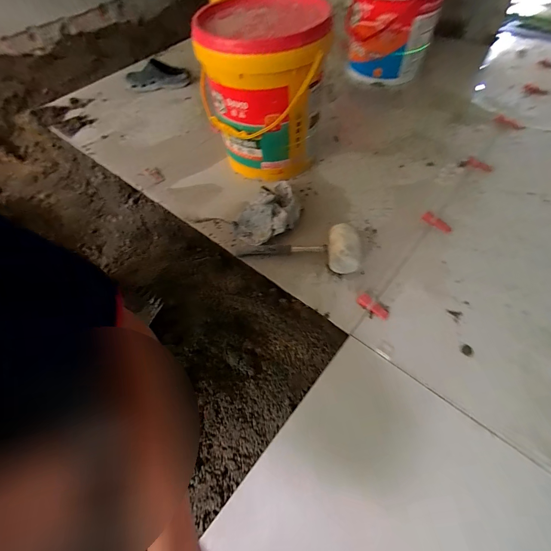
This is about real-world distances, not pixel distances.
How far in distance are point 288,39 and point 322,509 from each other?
2.779 ft

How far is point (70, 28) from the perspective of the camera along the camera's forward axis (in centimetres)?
132.5

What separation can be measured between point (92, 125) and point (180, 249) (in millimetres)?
643

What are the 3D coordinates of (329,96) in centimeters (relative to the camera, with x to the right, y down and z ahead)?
(20.2, -66.3, 108.7)

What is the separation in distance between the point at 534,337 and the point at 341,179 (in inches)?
22.16

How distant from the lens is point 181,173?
899 millimetres

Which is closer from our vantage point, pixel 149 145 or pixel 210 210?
pixel 210 210

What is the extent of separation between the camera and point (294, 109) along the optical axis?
0.685 m

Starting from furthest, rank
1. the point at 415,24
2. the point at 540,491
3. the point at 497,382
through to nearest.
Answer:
the point at 415,24 > the point at 497,382 > the point at 540,491

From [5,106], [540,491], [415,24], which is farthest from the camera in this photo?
[5,106]

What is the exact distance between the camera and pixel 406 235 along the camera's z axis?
0.715m

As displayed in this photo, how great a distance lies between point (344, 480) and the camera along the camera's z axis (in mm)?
488

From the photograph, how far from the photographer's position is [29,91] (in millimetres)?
1191

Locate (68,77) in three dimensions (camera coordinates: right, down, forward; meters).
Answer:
(-0.841, -0.802, 1.187)

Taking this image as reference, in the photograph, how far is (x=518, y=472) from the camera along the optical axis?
451 mm

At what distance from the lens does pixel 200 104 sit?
41.47 inches

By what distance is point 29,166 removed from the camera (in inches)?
41.43

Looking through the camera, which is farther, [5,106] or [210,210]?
[5,106]

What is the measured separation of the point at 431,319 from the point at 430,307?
0.086ft

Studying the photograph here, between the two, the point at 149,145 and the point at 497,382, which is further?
the point at 149,145

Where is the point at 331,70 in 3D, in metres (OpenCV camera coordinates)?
(0.228, -0.832, 1.189)

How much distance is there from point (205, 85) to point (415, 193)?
605 mm

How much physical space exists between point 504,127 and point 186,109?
107.5 centimetres
